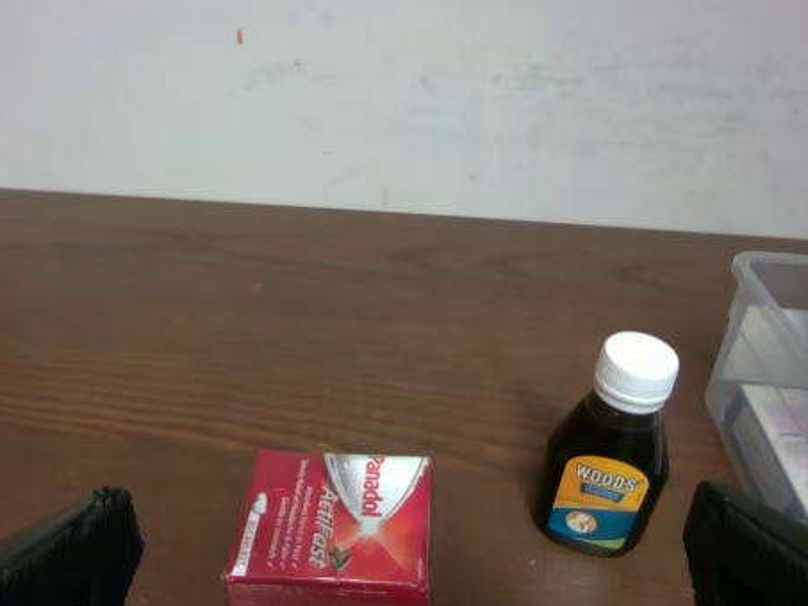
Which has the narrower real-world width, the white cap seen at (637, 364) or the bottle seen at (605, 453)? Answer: The white cap
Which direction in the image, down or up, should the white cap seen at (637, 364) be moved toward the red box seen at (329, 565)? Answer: Down
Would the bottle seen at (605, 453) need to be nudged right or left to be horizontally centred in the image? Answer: Left
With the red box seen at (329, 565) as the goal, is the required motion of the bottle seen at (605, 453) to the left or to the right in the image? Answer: Left
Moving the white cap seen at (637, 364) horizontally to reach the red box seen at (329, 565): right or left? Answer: Left
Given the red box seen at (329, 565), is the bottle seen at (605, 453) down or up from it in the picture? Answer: Up
